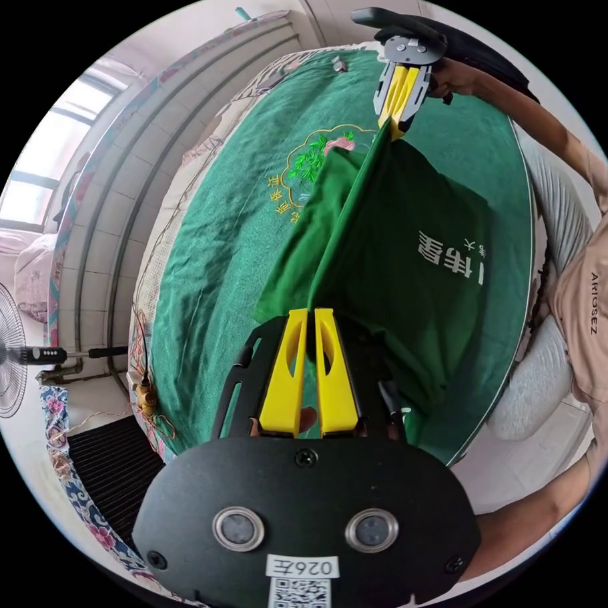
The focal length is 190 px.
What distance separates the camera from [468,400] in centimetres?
20.9

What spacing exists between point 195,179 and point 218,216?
0.784ft

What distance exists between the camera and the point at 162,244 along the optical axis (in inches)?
18.89

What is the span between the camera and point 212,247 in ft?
1.263

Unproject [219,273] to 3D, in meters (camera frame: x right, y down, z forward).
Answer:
(-0.185, -0.067, 0.387)

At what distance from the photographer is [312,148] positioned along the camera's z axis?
332 mm

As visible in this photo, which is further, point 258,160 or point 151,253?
point 151,253

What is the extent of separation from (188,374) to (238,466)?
0.472 meters

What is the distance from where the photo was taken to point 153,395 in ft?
1.419

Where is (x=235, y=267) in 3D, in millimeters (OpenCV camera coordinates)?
(-143, -78, 378)

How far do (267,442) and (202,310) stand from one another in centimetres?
41.1

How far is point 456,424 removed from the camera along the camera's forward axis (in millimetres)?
212

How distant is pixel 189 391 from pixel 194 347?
5.20 inches

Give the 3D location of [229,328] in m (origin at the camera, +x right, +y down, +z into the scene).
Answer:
(-0.153, 0.049, 0.368)

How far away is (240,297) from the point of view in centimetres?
36.2

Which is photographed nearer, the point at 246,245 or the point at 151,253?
the point at 246,245

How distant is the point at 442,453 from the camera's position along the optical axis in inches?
8.34

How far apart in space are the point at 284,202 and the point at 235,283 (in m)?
0.192

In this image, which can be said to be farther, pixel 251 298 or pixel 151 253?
pixel 151 253

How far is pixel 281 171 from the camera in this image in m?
0.352

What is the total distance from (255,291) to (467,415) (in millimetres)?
446
